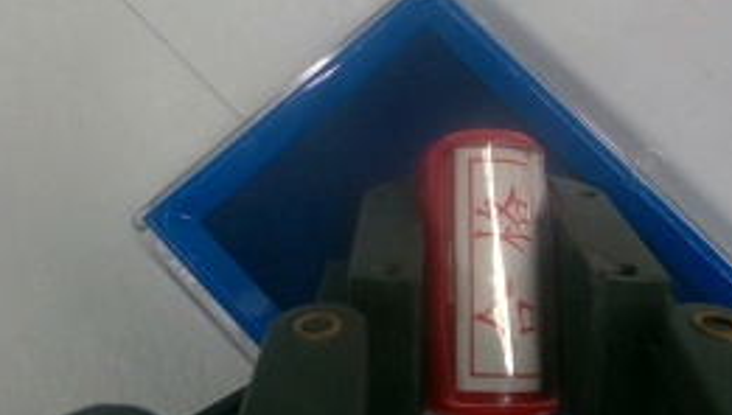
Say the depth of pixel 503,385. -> 0.080 m
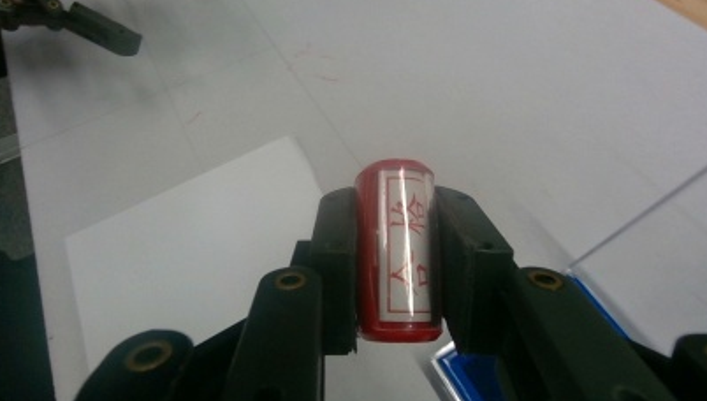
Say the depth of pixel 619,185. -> 0.231 m
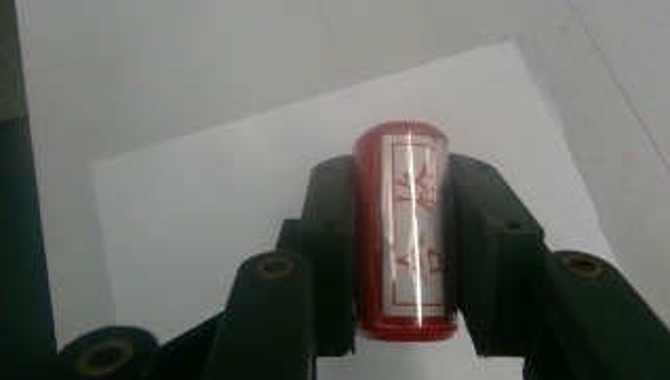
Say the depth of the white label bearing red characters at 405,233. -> 0.087 m
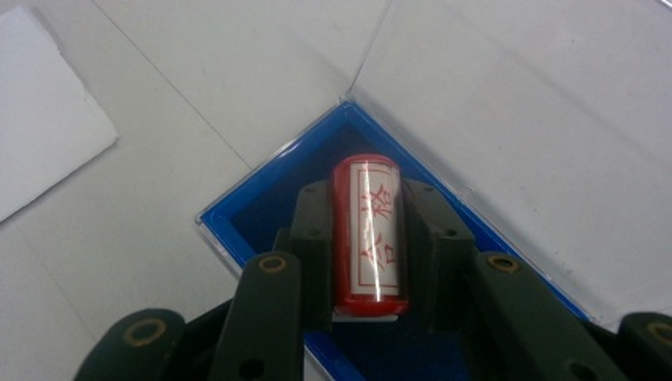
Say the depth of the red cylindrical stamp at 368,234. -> 0.086 m
